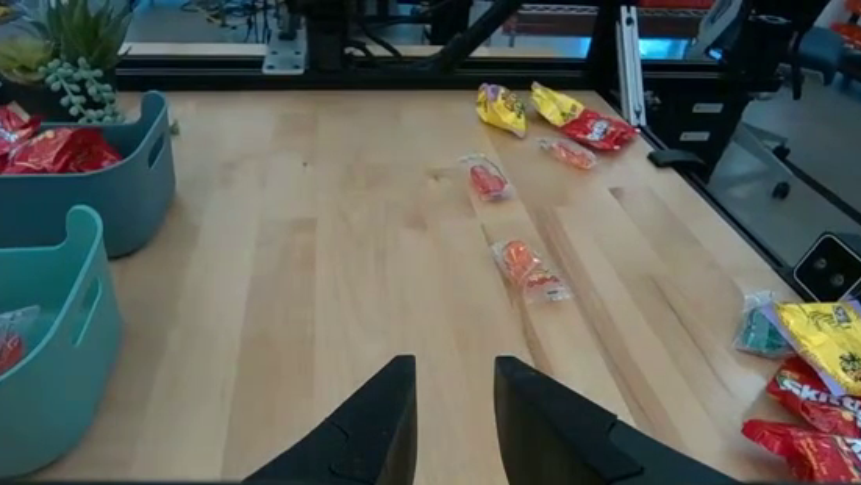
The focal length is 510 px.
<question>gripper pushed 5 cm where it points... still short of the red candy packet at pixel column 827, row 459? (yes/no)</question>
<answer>Yes.</answer>
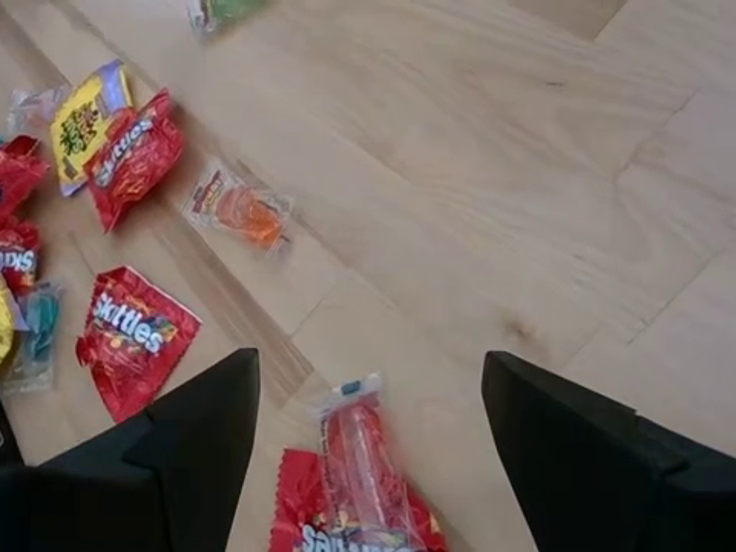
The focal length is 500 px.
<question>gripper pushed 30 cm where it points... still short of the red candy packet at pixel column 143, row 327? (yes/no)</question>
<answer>No.</answer>
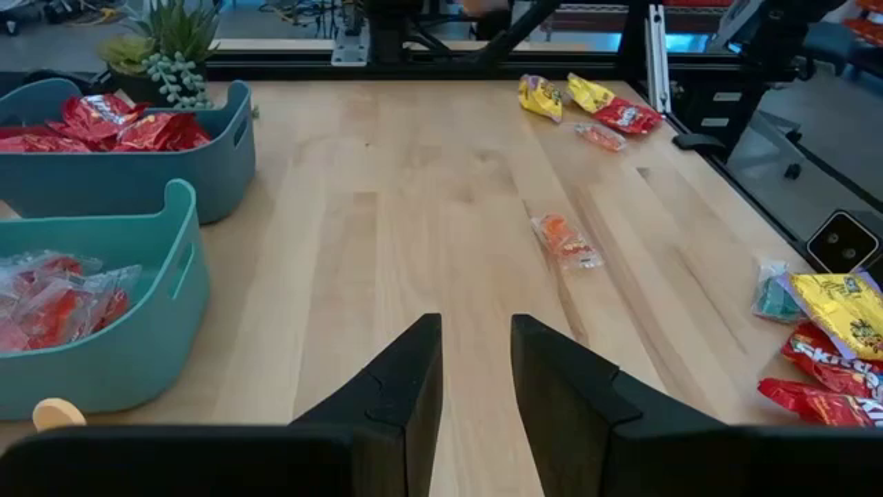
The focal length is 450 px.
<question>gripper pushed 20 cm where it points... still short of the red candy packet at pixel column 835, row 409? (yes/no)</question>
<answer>No.</answer>
